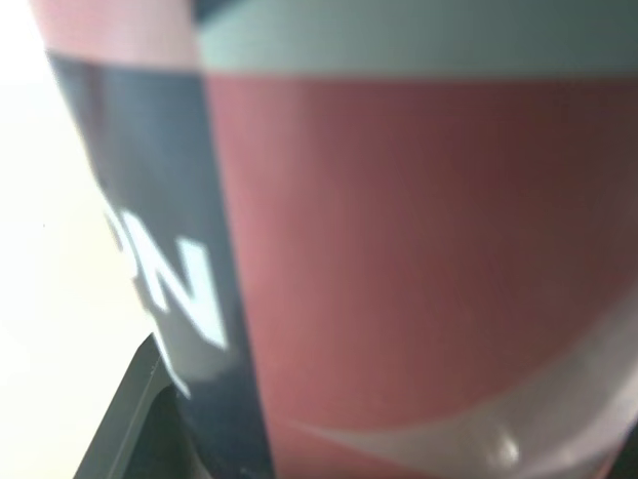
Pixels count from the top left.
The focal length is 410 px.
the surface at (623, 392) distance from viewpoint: 62 mm
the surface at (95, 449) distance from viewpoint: 60 mm
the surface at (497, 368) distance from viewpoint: 51 mm
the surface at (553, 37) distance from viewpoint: 41 mm
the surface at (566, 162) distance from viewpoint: 43 mm
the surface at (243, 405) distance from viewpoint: 60 mm
